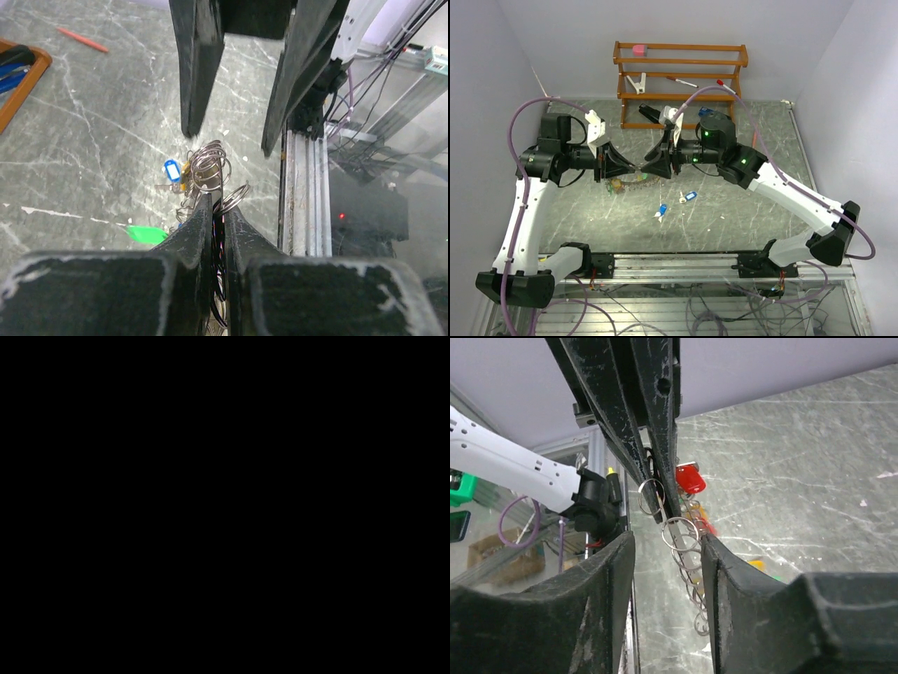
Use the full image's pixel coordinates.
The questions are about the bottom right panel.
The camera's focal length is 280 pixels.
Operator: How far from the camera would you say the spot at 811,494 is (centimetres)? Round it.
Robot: Looks like 52 centimetres.
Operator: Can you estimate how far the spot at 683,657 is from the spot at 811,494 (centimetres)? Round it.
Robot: Estimated: 36 centimetres.
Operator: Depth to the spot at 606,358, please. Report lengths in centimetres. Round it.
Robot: The spot at 606,358 sits about 13 centimetres away.
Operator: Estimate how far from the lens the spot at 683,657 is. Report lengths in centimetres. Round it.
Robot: Close to 43 centimetres.
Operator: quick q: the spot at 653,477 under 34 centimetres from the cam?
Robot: yes
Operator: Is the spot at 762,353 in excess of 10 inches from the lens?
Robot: yes
